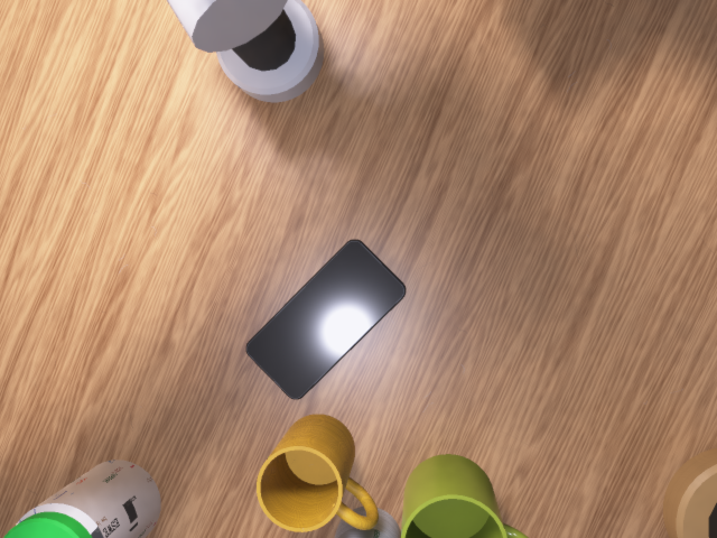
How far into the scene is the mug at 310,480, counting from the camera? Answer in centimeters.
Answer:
53.9 cm
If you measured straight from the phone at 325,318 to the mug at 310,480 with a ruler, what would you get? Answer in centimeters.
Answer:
14.7 cm
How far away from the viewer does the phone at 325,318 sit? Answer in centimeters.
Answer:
52.7 cm
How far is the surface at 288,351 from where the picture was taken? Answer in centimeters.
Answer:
53.2 cm
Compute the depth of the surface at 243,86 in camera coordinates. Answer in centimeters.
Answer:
50.2 cm
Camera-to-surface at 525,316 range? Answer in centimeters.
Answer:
51.7 cm
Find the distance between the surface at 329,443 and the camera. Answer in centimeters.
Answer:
47.8 cm
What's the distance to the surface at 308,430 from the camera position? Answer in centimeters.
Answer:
49.0 cm
